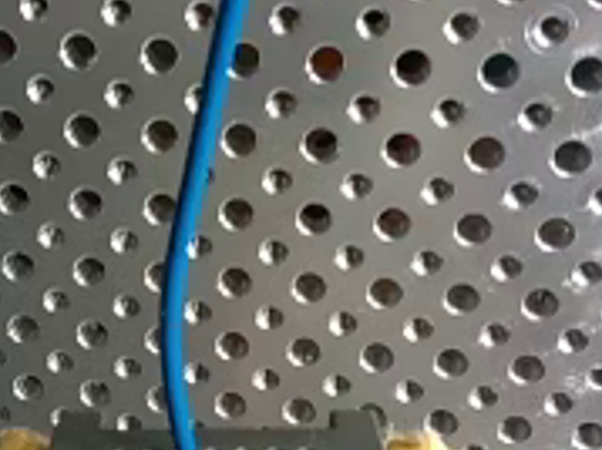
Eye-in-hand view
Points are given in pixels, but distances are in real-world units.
The direct distance between point (257, 266) and point (35, 18) works out to 8.4 centimetres.
The estimated distance from point (385, 62) to point (173, 411) is 14.7 centimetres.
Point (536, 273) sits 26.7 centimetres from the camera.
The distance from the camera to point (321, 347) is 27.8 centimetres.
The depth at point (385, 62) is 24.6 centimetres.
Comparing how far point (35, 18) and point (173, 411) are from the camera, the farther is point (35, 18).
Seen from the camera, point (274, 354) lies at a depth of 28.0 centimetres.
